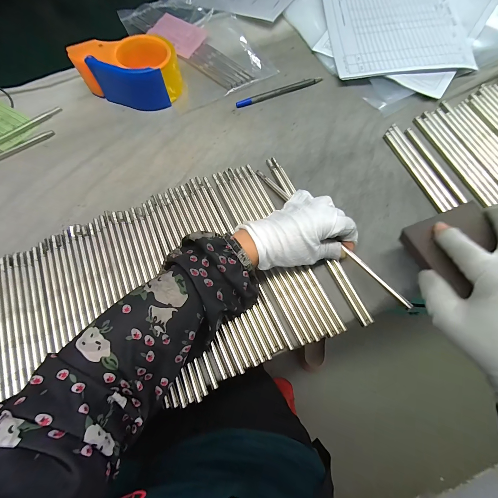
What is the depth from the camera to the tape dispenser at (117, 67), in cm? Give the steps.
Edges: (72, 63), (179, 63)
Real span across the line of sight ≈ 15.7 cm
Span in pixels = 179 - 72 = 107 px
Focal length ≈ 250 px
Distance from the camera = focal length · real span / span in pixels = 250 · 15.7 / 107 = 36.7 cm
